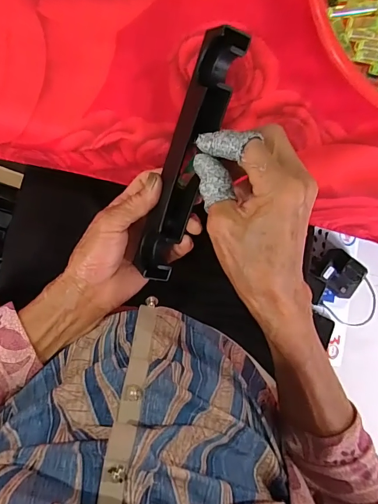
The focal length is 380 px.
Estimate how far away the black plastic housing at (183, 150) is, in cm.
30.2
